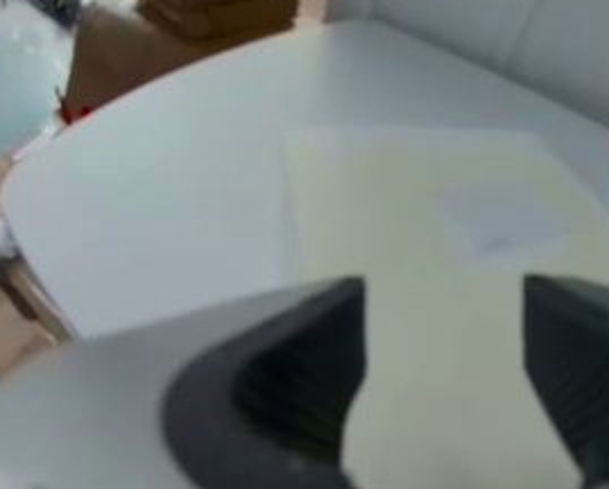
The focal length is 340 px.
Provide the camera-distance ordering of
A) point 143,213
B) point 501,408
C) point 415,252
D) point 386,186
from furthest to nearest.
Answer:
1. point 143,213
2. point 386,186
3. point 415,252
4. point 501,408

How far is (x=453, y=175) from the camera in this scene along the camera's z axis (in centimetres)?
23.0

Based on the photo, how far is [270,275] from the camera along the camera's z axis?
0.249 meters

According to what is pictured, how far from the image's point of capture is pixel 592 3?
1.014 ft

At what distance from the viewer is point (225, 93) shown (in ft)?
1.177

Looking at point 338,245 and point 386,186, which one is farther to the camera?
point 386,186

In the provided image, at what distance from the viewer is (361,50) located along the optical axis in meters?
0.452

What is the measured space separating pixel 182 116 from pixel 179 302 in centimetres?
18.5

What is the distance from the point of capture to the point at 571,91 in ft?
1.417

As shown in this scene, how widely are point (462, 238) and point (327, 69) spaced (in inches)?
12.48

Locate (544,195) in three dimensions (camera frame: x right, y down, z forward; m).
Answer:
(0.179, -0.026, 0.220)

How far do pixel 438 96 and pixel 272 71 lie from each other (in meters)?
0.219

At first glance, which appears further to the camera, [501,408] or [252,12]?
[252,12]

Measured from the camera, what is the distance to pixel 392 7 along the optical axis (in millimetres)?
512

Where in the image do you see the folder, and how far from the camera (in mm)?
[433,209], 211 mm

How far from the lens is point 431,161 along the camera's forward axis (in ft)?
0.775

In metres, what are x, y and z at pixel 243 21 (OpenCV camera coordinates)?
(-0.126, -0.349, 0.509)

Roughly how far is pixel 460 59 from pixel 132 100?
48.9 cm
